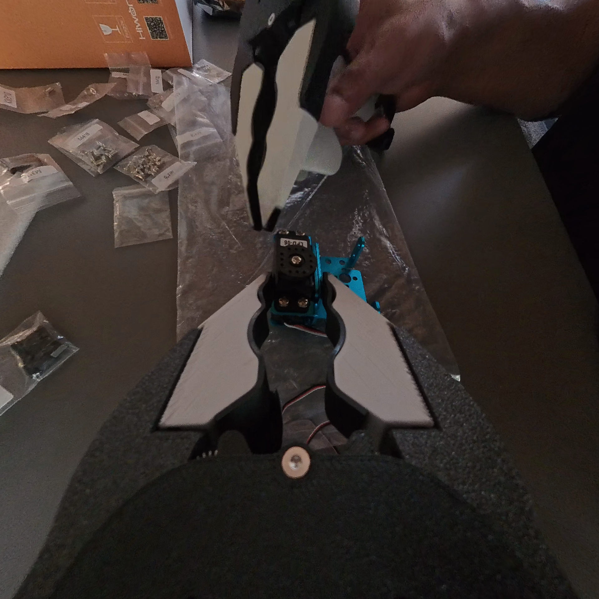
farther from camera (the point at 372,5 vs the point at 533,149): The point at 533,149.
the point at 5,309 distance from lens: 6.3 in.
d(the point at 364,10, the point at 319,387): 9.1 in.
